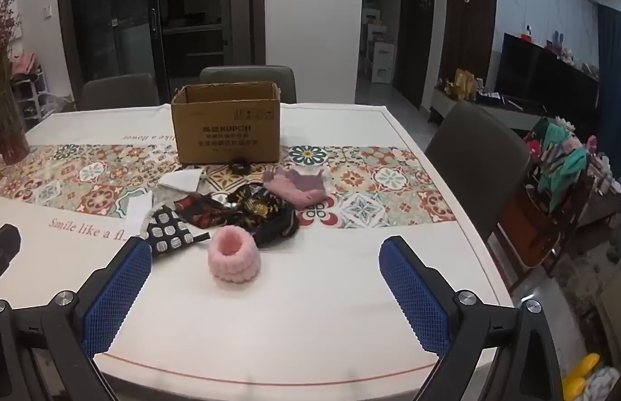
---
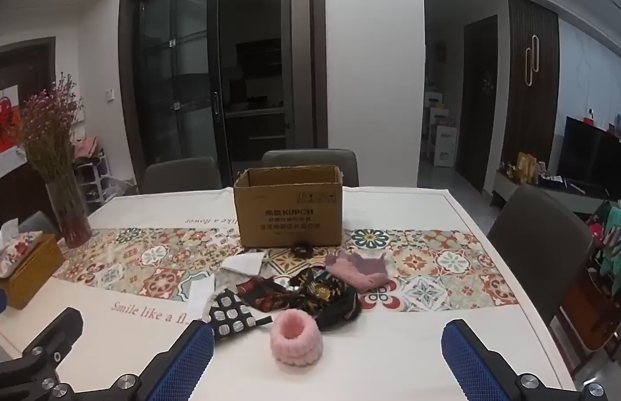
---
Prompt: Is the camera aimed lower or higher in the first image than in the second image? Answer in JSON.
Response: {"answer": "lower"}

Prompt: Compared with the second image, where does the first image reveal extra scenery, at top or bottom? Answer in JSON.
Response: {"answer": "bottom"}

